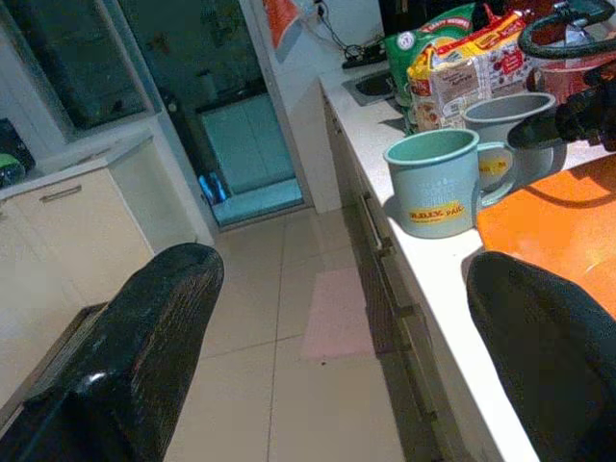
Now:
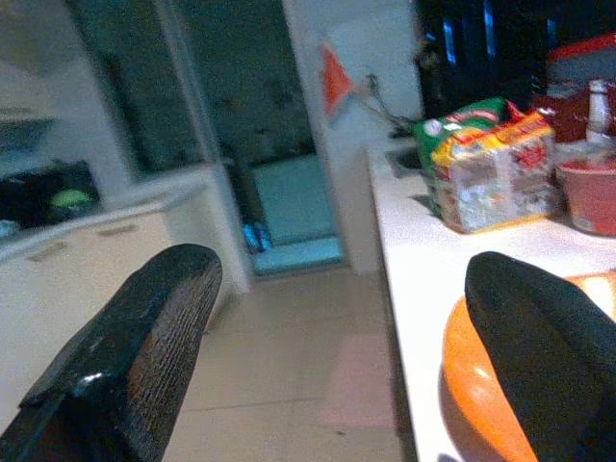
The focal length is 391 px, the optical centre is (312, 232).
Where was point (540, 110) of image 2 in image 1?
[515, 12]
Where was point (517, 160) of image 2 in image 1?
[497, 66]
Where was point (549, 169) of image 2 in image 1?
[527, 74]
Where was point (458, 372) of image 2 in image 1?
hidden
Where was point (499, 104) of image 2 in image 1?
[472, 10]
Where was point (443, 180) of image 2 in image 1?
[422, 95]
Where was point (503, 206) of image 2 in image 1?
hidden
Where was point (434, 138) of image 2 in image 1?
[408, 51]
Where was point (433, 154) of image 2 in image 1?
[409, 69]
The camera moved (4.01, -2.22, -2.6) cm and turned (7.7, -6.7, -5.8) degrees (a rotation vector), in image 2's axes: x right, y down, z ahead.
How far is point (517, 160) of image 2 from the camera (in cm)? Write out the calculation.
In image 1: (497, 66)
Lens distortion: small
With the camera's turn undone = (497, 66) rotated by (-7.7, 6.7, 5.8) degrees = (560, 138)
Shift in x = 560 - 517 = 43 px
Pixels from centre = 560 - 312 = 248 px
Depth = (focal length · move right - pixels from centre · move ahead) / shift = (391 · 4.01 - 248 · (-2.6)) / 43 = (1567.91 - (-644.8)) / 43 = 2212.71 / 43 = 51.5 cm
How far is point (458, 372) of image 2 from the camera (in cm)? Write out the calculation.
In image 1: hidden, so can't triangulate
Estimated depth ≈ 23.2 cm
